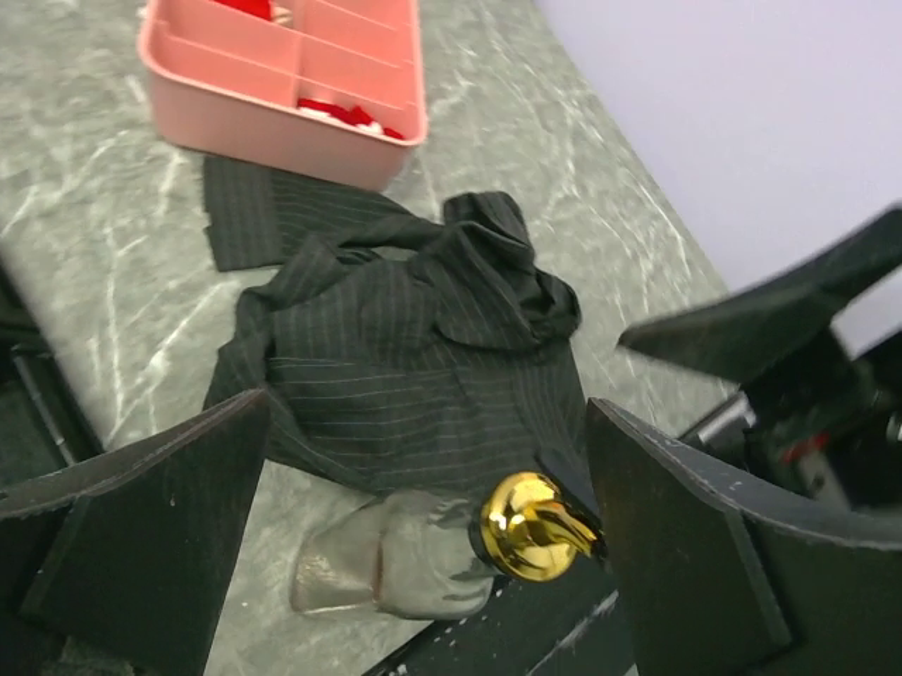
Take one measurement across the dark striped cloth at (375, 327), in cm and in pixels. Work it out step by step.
Real size: about 28.6 cm
Edges: (237, 324), (571, 333)
Apparent size = sqrt((571 - 237)^2 + (333 - 324)^2) = 334 px
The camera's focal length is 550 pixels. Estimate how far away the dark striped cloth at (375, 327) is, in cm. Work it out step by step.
Depth = focal length * real size / apparent size = 550 * 28.6 / 334 = 47.1 cm
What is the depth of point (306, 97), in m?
0.500
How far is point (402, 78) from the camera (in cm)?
55.6
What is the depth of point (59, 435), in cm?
32.1
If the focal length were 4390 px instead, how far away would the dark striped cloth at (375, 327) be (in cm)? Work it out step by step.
Depth = focal length * real size / apparent size = 4390 * 28.6 / 334 = 375.9 cm
